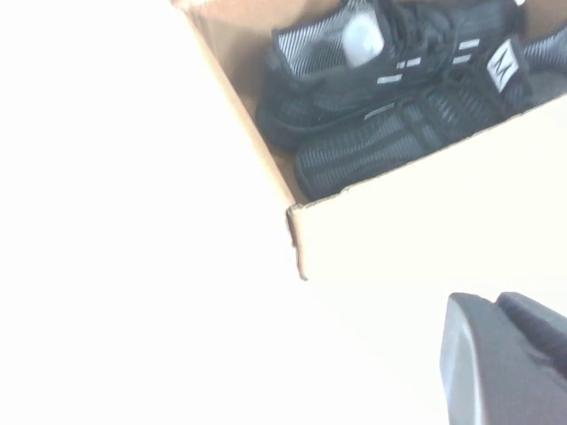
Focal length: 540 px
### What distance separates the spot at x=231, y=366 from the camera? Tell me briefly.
In camera coordinates, the spot at x=231, y=366 has a depth of 0.413 meters.

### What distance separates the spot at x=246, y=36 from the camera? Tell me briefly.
In camera coordinates, the spot at x=246, y=36 has a depth of 0.472 meters.

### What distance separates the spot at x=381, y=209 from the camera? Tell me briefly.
In camera coordinates, the spot at x=381, y=209 has a depth of 0.361 meters.

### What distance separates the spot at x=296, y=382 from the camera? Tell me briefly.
In camera coordinates, the spot at x=296, y=382 has a depth of 0.403 meters.

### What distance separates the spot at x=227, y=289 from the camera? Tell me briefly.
In camera coordinates, the spot at x=227, y=289 has a depth of 0.441 meters.

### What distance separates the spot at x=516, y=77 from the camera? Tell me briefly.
In camera coordinates, the spot at x=516, y=77 has a depth of 0.371 meters.

